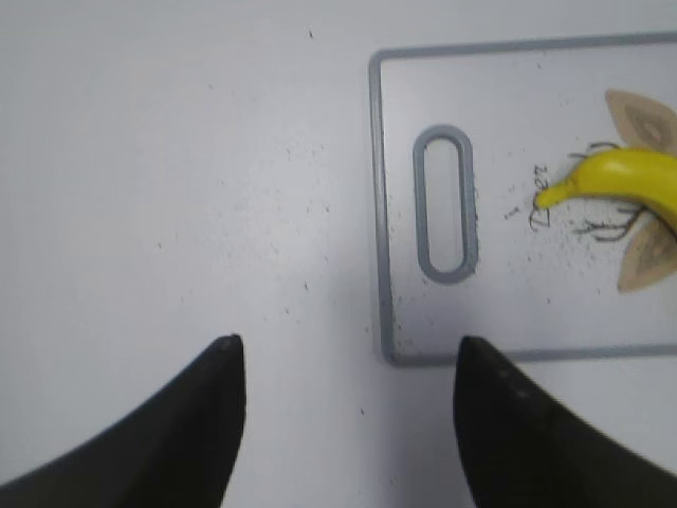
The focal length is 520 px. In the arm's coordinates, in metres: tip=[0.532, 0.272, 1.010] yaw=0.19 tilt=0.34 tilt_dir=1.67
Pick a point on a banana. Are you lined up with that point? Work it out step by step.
Banana: pixel (640, 175)
Where the gripper would land: (333, 279)
Offset right in the image ≈ 0.188 m
Offset up in the image ≈ 0.072 m
Image right, in the arm's axes = (cos(yaw), sin(yaw)) = (cos(0.19), sin(0.19)) = (0.982, 0.189)
Image up, in the arm's axes = (-sin(yaw), cos(yaw)) = (-0.189, 0.982)
Move = offset right * image right + offset up * image up = 0.188 * (0.982, 0.189) + 0.072 * (-0.189, 0.982) = (0.171, 0.106) m
Goal = tip + move = (0.532, 0.272) + (0.171, 0.106) = (0.703, 0.378) m
Length of the move = sqrt(0.171^2 + 0.106^2) = 0.201 m
Lined up (within 0.02 m)? 0.201 >= 0.02, so no
